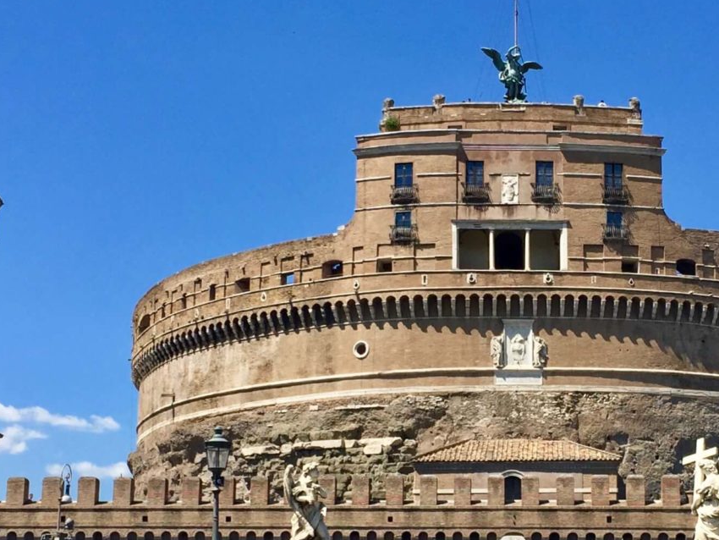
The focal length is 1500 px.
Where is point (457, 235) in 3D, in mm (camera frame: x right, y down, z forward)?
(4264, -1477, 65366)

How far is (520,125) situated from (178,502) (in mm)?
24070

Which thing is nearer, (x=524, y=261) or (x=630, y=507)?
(x=630, y=507)

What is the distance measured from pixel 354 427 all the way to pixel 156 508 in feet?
38.4

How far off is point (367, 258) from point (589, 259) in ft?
31.5

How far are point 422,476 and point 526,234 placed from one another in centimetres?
1558

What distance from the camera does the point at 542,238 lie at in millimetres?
65553

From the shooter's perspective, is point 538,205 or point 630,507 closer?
point 630,507

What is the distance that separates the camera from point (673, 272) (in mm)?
64086

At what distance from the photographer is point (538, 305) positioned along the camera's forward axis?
63014 mm

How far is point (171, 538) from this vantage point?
5391 cm

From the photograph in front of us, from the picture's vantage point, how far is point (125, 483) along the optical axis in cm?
5466

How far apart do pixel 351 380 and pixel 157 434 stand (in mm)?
12257

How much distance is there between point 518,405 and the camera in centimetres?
6204

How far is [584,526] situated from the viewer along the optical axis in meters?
52.4

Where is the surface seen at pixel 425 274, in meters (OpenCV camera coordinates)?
(2.79, 0.21, 63.70)

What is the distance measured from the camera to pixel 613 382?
62.5 m

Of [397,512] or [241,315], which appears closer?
[397,512]

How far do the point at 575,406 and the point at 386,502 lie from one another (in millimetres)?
10936

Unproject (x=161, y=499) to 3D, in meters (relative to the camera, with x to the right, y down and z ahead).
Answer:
(-7.17, 8.33, 54.50)

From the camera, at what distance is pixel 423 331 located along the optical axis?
6357 cm
